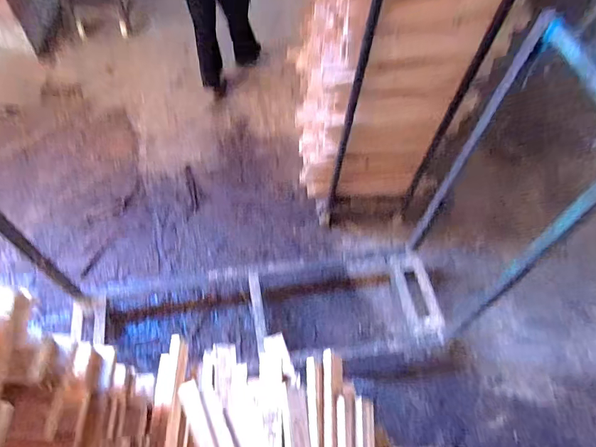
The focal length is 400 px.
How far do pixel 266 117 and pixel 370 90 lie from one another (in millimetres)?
1154

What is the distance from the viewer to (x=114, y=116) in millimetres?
2502

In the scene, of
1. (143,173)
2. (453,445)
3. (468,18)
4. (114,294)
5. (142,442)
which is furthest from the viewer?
(143,173)

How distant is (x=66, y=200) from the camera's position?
7.118 feet

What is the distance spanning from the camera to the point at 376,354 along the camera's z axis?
5.746ft

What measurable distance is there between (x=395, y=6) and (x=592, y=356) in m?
1.688

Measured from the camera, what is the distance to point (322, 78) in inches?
60.72

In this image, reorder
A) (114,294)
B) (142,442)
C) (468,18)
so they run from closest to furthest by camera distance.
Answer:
(142,442) → (468,18) → (114,294)

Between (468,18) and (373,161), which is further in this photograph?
(373,161)

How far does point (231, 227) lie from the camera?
2.173 metres

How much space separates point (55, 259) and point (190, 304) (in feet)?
2.461

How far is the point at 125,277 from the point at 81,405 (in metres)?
1.640

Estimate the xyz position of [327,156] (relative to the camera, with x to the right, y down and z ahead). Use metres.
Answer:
(0.119, -0.290, 1.808)

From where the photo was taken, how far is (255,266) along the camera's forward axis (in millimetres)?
1921

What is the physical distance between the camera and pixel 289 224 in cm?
218.8

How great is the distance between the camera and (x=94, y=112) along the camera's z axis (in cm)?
251.4

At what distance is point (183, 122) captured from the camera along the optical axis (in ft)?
8.414

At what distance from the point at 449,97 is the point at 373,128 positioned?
0.291 meters

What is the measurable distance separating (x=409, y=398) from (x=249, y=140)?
165.0cm

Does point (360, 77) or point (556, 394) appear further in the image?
point (556, 394)

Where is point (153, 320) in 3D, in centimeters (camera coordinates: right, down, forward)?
(-69.8, 46.4, 185.2)

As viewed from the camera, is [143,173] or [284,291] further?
[143,173]

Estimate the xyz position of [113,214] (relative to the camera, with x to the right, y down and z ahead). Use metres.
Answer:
(-1.031, -0.052, 2.148)
